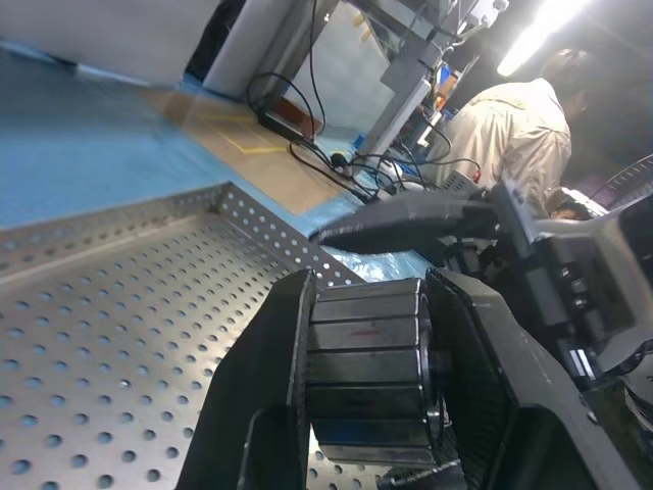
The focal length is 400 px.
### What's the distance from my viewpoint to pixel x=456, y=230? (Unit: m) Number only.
0.154

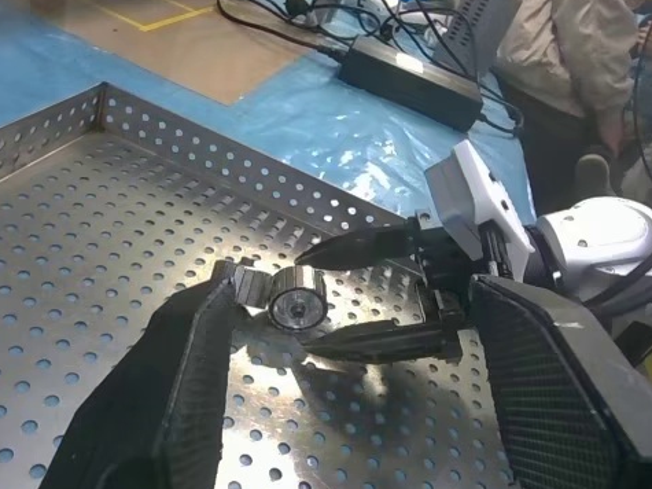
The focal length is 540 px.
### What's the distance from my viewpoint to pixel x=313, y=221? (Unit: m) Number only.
0.413

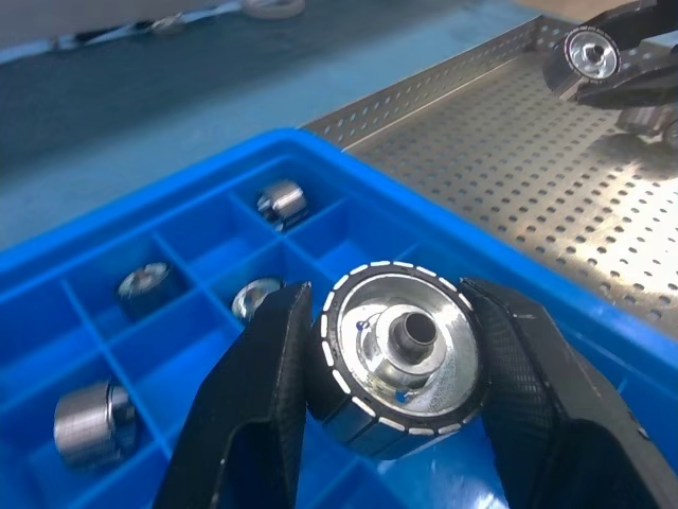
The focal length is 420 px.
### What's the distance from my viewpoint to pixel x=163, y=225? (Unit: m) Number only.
0.242

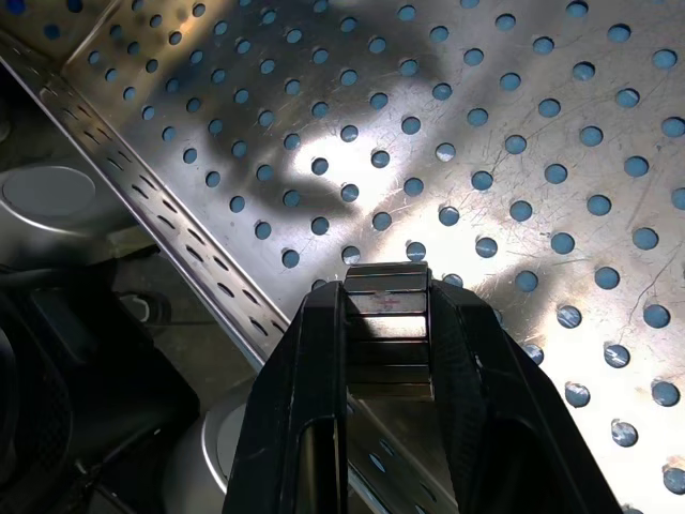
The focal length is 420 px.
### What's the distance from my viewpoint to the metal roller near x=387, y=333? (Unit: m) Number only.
0.092

